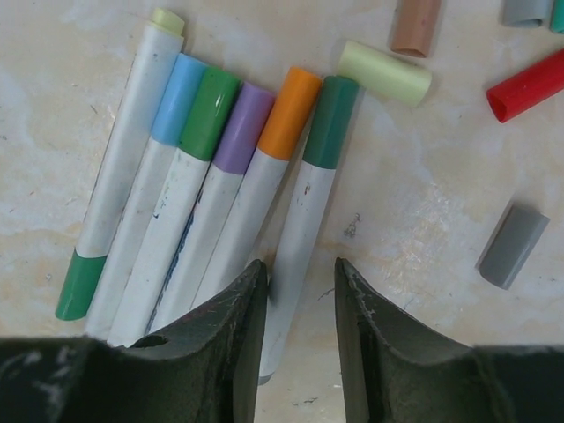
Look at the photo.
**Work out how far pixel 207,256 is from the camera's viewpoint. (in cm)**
14.7cm.

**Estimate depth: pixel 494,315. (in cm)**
Maybe 14.7cm.

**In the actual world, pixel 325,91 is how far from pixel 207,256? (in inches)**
Looks like 2.9in.

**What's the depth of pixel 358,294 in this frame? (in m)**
0.102m, roughly.

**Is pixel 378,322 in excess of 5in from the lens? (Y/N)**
N

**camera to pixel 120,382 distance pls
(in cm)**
I'd estimate 3.6cm.

